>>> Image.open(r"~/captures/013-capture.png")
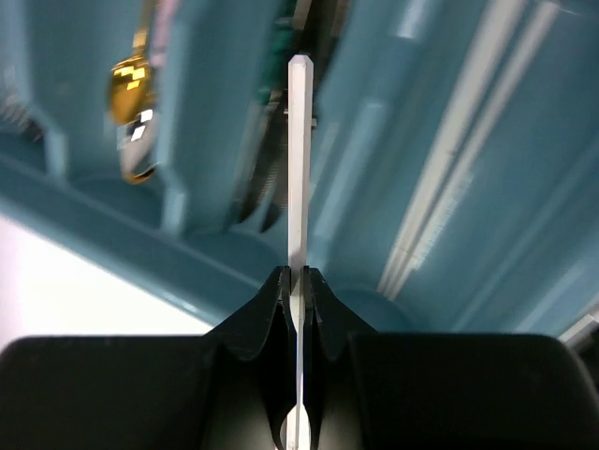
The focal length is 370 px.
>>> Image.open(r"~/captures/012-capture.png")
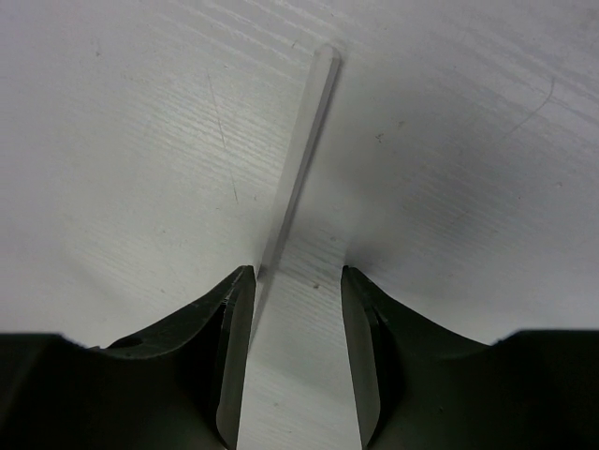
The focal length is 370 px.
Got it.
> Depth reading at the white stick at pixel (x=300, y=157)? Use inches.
5.1
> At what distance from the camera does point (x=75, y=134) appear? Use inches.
5.7
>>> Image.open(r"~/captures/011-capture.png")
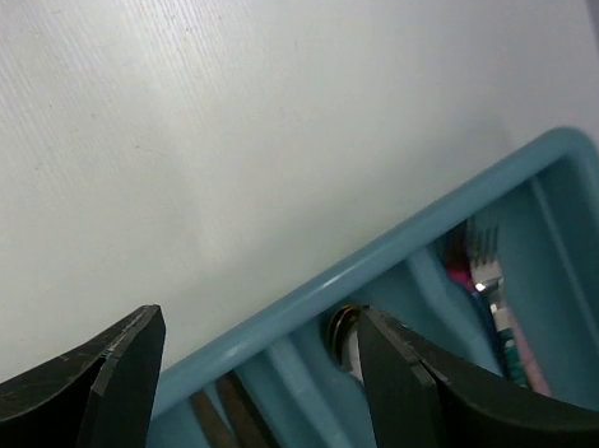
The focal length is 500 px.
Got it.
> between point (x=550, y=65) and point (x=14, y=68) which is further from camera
point (x=550, y=65)
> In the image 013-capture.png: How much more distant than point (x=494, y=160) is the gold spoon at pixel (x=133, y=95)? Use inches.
2.4
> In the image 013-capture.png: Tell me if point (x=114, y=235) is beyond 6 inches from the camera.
Yes
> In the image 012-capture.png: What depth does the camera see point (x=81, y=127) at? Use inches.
5.6
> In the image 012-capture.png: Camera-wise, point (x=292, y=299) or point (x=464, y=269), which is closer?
point (x=464, y=269)
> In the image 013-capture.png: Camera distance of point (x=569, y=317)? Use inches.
7.2
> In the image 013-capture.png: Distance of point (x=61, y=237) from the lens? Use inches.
11.5
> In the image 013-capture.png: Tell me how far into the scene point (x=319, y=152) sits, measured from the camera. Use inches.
11.0
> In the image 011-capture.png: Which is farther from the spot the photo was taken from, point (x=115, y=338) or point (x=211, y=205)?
point (x=211, y=205)
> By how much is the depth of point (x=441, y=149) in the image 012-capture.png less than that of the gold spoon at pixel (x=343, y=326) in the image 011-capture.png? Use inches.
10.0
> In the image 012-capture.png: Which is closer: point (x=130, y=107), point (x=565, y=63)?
point (x=565, y=63)
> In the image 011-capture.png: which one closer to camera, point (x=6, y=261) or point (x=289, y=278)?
point (x=6, y=261)
